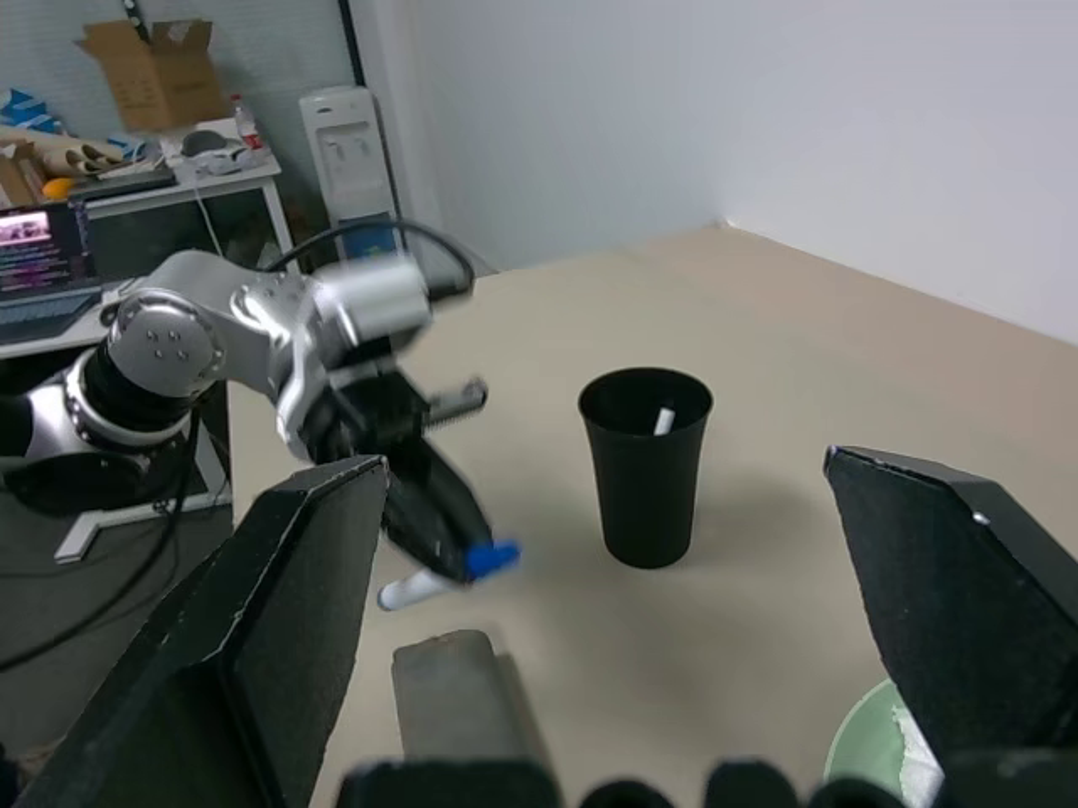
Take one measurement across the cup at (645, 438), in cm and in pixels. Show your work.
True size ≈ 12.7 cm
Edge pixels: (645, 369), (645, 568)
Size in pixels = 568 - 369 = 199 px
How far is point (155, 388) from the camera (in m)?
0.354
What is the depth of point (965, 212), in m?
0.664
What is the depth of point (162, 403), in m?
0.365
